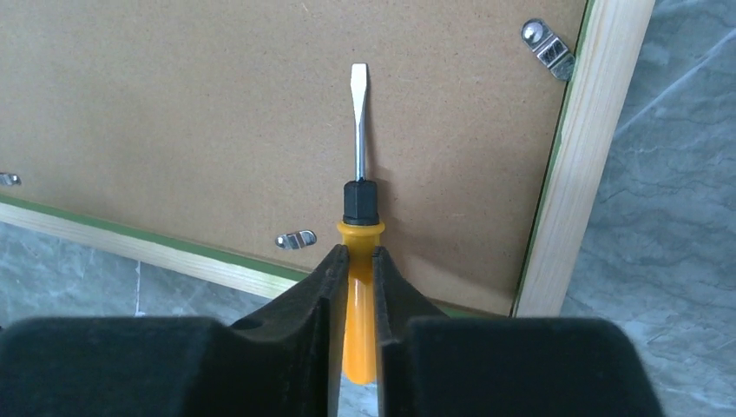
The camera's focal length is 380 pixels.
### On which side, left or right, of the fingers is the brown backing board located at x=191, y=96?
Going by the photo, left.

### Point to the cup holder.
I don't see the cup holder anywhere in the frame.

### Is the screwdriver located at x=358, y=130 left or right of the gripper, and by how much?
Close to 1 millimetre left.

